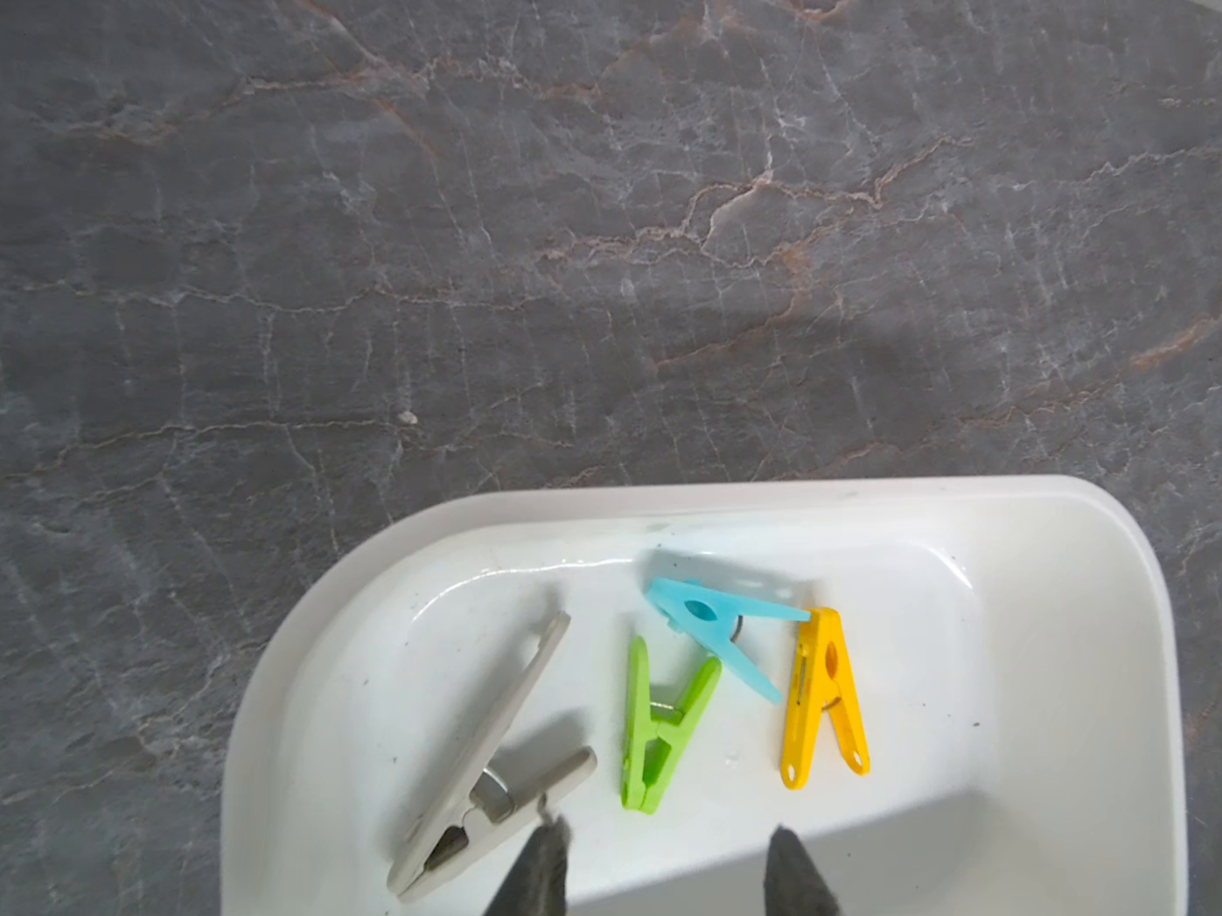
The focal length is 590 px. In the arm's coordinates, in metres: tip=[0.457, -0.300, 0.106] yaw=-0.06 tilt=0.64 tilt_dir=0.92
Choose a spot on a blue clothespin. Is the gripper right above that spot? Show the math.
Blue clothespin: at (701, 610)
Where the gripper would land: (551, 716)
Error right in the picture ~ 0.045 m
Error up in the picture ~ 0.028 m
Picture right, in the arm's axes = (cos(yaw), sin(yaw)) = (cos(-0.06), sin(-0.06)) = (0.998, -0.060)
Picture up, in the arm's axes = (-sin(yaw), cos(yaw)) = (0.060, 0.998)
Move = error right * picture right + error up * picture up = 0.045 * (0.998, -0.060) + 0.028 * (0.060, 0.998) = (0.047, 0.025) m
Target = tip + move = (0.457, -0.300) + (0.047, 0.025) = (0.504, -0.275) m
Distance to move = sqrt(0.047**2 + 0.025**2) = 0.053 m
Lined up (within 0.02 m)? 0.053 >= 0.02, so no
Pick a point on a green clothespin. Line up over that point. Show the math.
Green clothespin: at (655, 737)
Where the gripper would land: (551, 716)
Error right in the picture ~ 0.032 m
Error up in the picture ~ -0.009 m
Picture right, in the arm's axes = (cos(yaw), sin(yaw)) = (cos(-0.06), sin(-0.06)) = (0.998, -0.060)
Picture up, in the arm's axes = (-sin(yaw), cos(yaw)) = (0.060, 0.998)
Move = error right * picture right + error up * picture up = 0.032 * (0.998, -0.060) + (-0.009) * (0.060, 0.998) = (0.031, -0.011) m
Target = tip + move = (0.457, -0.300) + (0.031, -0.011) = (0.488, -0.311) m
Distance to move = sqrt(0.031**2 + (-0.011)**2) = 0.033 m
Lined up before moving (within 0.02 m)? 0.033 >= 0.02, so no
